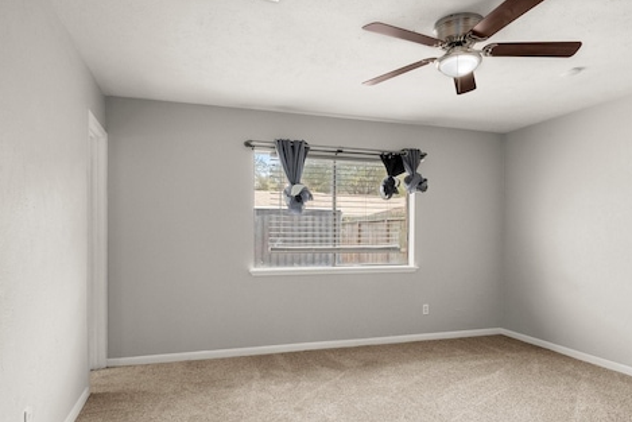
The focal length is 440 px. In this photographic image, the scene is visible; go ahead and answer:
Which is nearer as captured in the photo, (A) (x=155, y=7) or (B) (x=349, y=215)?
(A) (x=155, y=7)

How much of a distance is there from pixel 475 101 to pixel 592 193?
1428mm

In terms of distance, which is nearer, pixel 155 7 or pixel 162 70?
pixel 155 7

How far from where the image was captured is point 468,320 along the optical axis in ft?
16.6

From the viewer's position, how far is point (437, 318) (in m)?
4.94

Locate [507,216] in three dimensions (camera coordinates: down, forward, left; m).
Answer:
(0.07, 5.22, -2.29)

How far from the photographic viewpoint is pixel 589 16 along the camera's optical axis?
99.5 inches

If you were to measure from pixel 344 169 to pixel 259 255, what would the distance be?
4.35 ft

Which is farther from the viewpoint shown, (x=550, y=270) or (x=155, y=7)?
(x=550, y=270)

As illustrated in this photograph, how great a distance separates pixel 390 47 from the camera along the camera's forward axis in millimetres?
2935

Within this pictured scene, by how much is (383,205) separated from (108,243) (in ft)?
9.39

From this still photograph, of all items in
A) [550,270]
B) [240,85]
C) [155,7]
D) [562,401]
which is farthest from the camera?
[550,270]

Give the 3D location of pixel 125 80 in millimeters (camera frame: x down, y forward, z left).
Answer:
(-1040, 3555, 1521)

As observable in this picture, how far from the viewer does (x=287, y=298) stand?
4.39 m

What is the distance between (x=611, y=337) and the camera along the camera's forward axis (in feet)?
12.8

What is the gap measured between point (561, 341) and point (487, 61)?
3.01 meters

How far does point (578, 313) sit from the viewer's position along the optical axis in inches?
167

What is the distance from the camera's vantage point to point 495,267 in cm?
522

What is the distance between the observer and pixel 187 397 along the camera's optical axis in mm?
3108

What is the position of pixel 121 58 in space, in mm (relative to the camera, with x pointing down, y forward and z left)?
(-1059, 3116, 1358)

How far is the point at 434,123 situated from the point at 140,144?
122 inches

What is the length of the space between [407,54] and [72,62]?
2.17 metres

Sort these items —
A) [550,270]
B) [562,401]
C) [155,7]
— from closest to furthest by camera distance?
1. [155,7]
2. [562,401]
3. [550,270]
